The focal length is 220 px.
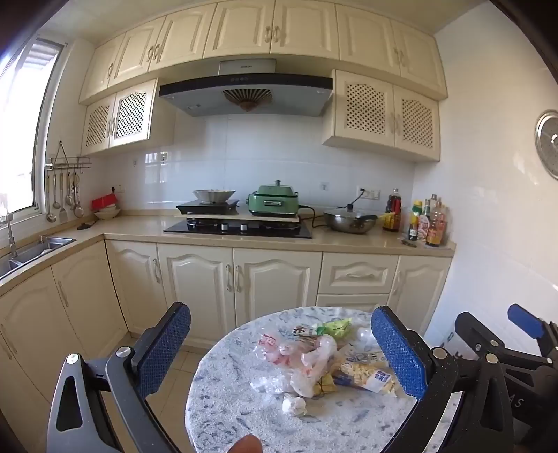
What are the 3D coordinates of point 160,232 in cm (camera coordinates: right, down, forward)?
(-60.2, -5.6, 100.2)

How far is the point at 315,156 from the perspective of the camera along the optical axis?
139.0cm

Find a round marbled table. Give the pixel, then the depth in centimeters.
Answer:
(244, 418), 26.0 centimeters

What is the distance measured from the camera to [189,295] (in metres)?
1.03

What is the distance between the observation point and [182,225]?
1.15 m

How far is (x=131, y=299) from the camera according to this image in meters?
1.05

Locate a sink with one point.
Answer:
(31, 251)

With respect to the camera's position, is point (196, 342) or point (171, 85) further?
point (196, 342)

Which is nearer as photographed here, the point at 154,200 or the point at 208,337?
the point at 208,337

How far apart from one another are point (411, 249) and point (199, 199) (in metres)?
1.15

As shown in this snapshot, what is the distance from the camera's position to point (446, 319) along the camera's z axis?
3.189 ft

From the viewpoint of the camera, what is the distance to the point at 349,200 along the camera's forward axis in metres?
1.46

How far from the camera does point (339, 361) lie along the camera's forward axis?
1.171 feet

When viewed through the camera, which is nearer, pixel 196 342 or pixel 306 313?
pixel 306 313

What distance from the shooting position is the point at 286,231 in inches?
43.52

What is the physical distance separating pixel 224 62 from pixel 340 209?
1.15 m

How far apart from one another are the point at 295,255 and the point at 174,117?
51.58 inches

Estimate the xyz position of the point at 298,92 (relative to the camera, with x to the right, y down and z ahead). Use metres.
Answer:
(0.095, -0.769, 0.916)

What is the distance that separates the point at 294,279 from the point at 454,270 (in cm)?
94.3
